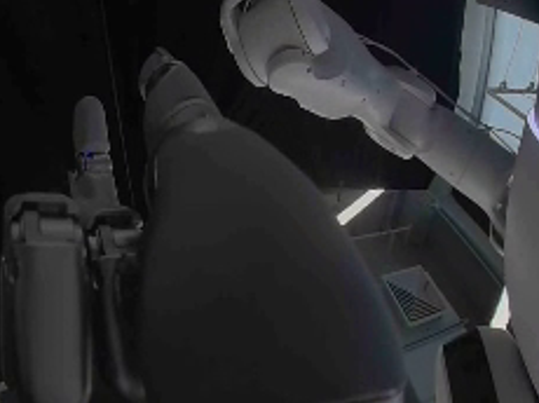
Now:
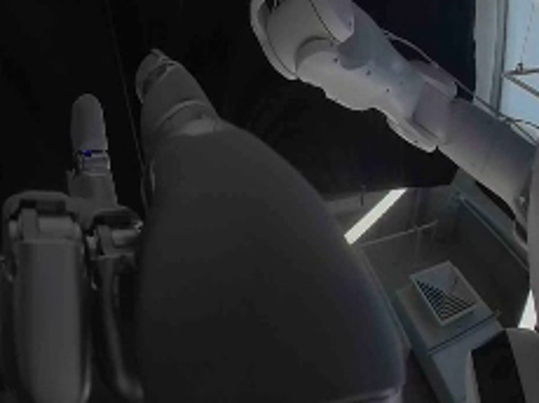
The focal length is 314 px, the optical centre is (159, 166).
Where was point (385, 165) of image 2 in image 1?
[363, 166]
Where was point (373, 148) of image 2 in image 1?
[352, 149]
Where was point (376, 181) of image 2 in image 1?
[353, 180]
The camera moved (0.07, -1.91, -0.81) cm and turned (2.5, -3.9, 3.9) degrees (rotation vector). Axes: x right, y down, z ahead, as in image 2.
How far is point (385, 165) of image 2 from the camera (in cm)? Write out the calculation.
Match in image 1: (363, 166)
Lens distortion: too large to triangulate
Estimated depth ~ 128.1 cm
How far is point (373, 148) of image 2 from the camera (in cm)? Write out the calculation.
Match in image 1: (352, 149)
Lens distortion: too large to triangulate
Estimated depth ~ 124.3 cm
